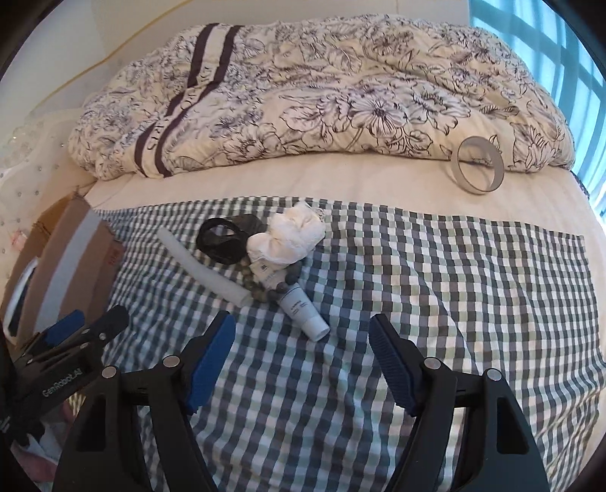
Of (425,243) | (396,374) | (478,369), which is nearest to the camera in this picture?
(396,374)

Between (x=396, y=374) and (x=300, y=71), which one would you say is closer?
(x=396, y=374)

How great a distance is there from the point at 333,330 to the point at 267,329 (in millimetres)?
64

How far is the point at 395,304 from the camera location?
0.201 m

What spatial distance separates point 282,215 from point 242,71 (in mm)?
624

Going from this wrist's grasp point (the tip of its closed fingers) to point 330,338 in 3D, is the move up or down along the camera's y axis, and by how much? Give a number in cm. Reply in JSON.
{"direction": "down", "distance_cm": 3.9}

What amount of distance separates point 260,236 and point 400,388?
0.578ft

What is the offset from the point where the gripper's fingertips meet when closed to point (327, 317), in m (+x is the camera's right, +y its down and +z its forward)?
(0.022, 0.021, 0.079)

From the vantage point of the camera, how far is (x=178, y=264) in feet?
0.929

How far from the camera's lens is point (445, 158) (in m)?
0.295

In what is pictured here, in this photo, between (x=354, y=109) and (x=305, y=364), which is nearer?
(x=305, y=364)

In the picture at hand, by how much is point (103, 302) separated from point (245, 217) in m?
0.275

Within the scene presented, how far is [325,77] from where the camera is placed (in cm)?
40.3

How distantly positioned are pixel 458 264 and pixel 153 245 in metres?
0.414

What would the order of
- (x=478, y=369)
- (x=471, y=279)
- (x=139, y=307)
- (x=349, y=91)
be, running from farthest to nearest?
1. (x=349, y=91)
2. (x=139, y=307)
3. (x=471, y=279)
4. (x=478, y=369)

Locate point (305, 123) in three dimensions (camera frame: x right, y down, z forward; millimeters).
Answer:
(3, -203, 322)

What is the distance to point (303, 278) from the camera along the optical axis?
0.770 ft

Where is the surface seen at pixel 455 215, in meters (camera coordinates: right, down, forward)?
(0.190, -0.049, 0.245)

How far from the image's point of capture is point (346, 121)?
0.992 feet

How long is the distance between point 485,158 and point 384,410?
369 mm

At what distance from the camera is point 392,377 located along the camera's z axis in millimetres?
78

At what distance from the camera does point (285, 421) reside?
162 millimetres

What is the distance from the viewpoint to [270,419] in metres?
0.165

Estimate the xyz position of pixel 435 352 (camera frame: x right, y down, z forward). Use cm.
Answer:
(11.5, 8.5, 16.7)

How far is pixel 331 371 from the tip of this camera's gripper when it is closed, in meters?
0.086

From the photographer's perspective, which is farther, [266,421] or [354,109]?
[354,109]

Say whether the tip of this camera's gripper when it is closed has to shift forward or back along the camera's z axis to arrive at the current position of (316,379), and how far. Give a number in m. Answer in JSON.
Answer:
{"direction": "forward", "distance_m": 0.052}
